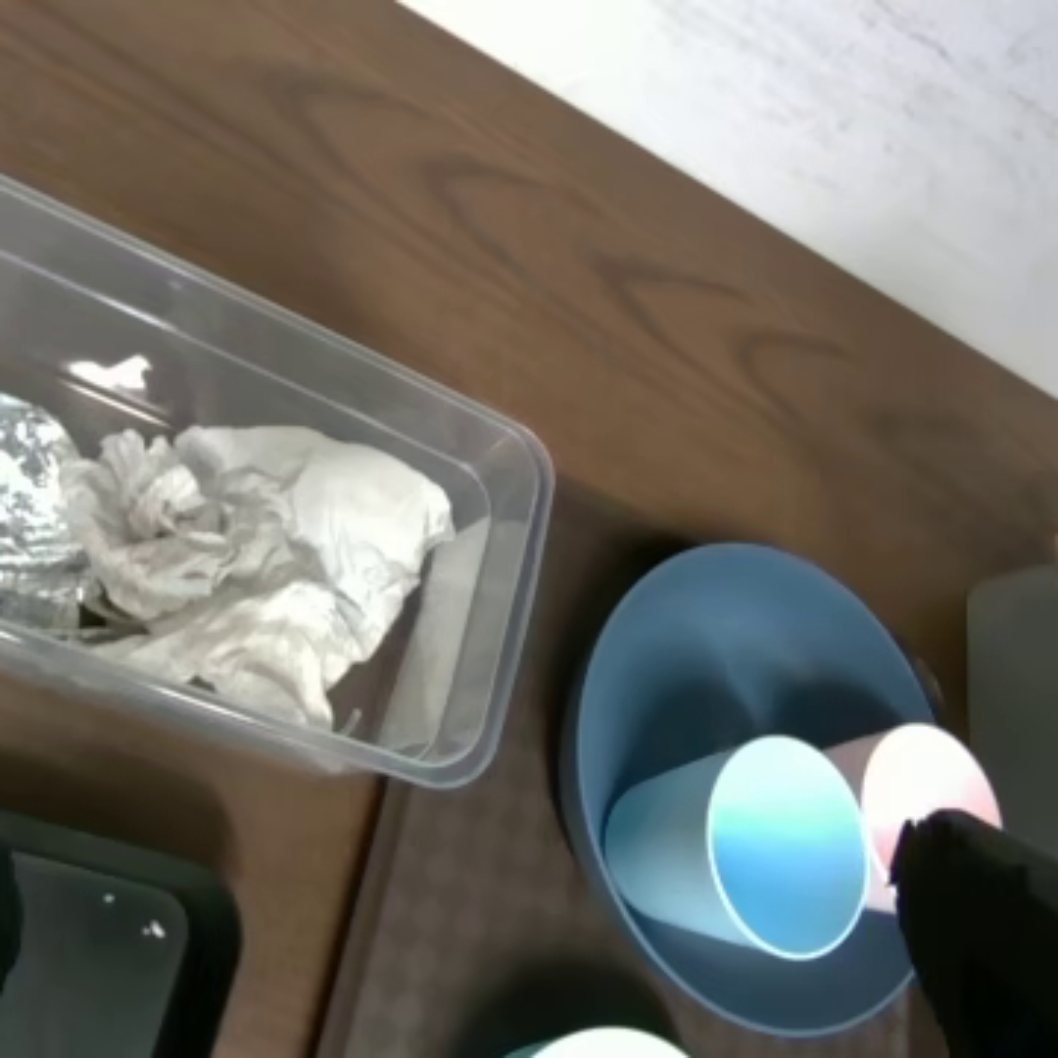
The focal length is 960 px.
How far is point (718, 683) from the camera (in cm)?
46.0
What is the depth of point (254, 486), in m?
0.362
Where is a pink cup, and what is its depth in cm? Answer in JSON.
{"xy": [909, 768], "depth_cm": 38.6}
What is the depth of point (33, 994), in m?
0.309
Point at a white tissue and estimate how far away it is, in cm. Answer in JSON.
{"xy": [257, 530], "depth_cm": 35.4}
